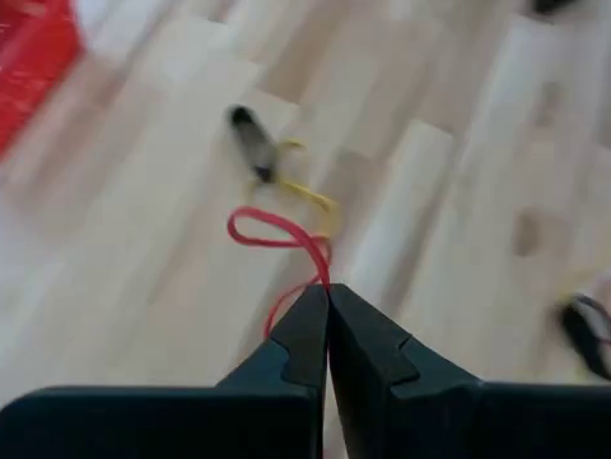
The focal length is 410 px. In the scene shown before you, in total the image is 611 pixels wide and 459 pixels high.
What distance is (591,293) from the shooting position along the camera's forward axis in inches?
11.46

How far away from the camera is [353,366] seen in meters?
0.076

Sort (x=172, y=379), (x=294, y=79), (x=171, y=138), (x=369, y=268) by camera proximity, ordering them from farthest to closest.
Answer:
(x=294, y=79)
(x=171, y=138)
(x=369, y=268)
(x=172, y=379)

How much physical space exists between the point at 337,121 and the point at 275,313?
6.10 inches

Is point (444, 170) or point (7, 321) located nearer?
point (7, 321)

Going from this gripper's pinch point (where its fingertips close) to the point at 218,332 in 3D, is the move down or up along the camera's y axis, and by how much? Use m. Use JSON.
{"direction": "down", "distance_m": 0.047}

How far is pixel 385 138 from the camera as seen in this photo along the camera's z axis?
12.67 inches

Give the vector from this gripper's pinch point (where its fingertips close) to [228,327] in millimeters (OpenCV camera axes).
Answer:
(-57, 44, 159)

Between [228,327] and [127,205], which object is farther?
[127,205]

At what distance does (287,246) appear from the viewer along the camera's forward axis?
28.9 cm

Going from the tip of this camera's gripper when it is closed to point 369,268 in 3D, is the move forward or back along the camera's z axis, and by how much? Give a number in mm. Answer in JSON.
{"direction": "forward", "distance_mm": 178}

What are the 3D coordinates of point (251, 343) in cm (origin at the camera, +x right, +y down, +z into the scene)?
(-3.5, 7.4, 26.6)

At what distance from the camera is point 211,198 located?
297 millimetres

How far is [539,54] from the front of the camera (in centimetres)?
35.7

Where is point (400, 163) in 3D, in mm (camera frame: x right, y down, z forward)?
(71, -50, 315)

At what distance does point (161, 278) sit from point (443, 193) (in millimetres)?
212

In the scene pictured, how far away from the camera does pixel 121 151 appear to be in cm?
30.4

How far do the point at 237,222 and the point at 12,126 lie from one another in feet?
0.601

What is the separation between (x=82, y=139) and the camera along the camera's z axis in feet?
1.001

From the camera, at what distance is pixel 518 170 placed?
1.048 feet

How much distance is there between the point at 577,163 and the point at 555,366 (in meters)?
0.157

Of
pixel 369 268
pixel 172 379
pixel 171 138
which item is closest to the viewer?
pixel 172 379

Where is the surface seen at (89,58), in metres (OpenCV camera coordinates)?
(-0.176, -0.140, 0.329)

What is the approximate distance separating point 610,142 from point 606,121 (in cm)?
1.9

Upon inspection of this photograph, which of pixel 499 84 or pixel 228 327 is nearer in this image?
pixel 228 327

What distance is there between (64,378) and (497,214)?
315mm

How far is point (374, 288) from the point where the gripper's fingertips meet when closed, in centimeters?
17.9
